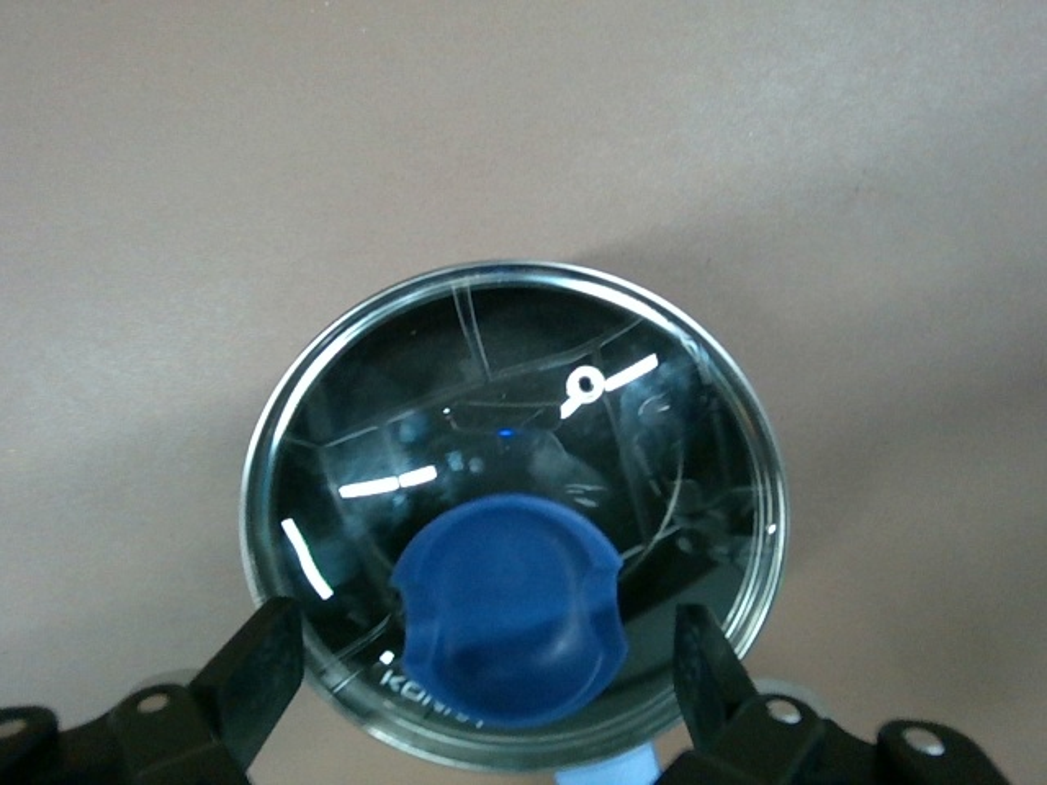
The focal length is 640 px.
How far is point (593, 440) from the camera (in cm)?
21.0
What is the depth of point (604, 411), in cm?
20.8
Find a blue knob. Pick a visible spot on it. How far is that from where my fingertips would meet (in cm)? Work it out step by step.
Where the fingertips would meet: pixel (488, 639), depth ≈ 16.4 cm
Blue knob: pixel (509, 609), depth ≈ 15.3 cm
Forward = object depth − fingertip depth = 15.3 − 16.4 = -1.1 cm
Right of the fingertips ≈ 0.6 cm
Down from the fingertips ≈ -1.1 cm
Distance = √(forward² + right² + down²) = √((-1.1)² + 0.6² + (-1.1)²) = 1.7 cm
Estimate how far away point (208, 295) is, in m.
0.270
